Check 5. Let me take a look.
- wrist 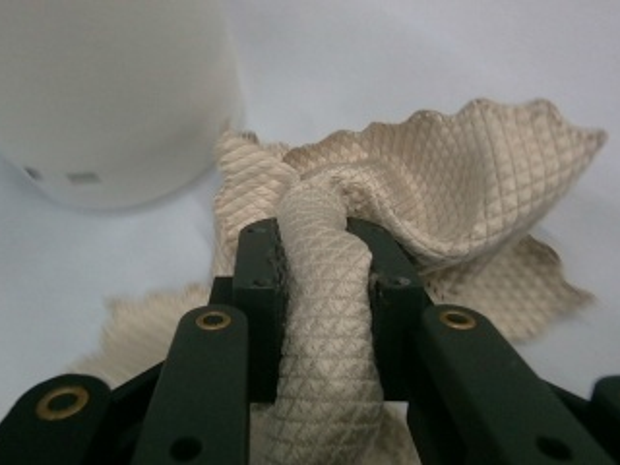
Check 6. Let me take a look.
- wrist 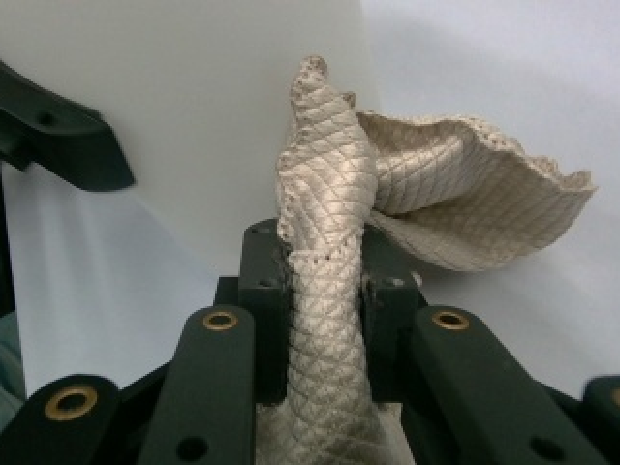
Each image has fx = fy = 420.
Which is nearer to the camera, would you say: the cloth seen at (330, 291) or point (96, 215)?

Looking at the cloth seen at (330, 291) and point (96, 215), the camera sits closer to the cloth seen at (330, 291).

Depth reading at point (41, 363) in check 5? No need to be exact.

Point (41, 363) in check 5 sits 12 cm from the camera.

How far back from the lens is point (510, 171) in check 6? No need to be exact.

Point (510, 171) in check 6 has a depth from the camera of 10 cm.

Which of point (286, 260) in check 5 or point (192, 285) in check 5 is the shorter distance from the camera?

From the camera's viewpoint, the closer of point (286, 260) in check 5 and point (192, 285) in check 5 is point (286, 260) in check 5.

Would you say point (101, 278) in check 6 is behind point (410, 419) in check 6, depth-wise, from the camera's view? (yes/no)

yes

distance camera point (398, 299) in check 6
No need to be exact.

The depth of point (398, 299) in check 6 is 8 cm.

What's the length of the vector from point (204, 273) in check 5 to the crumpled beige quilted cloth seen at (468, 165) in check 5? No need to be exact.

As the crow flies, point (204, 273) in check 5 to the crumpled beige quilted cloth seen at (468, 165) in check 5 is 7 cm.

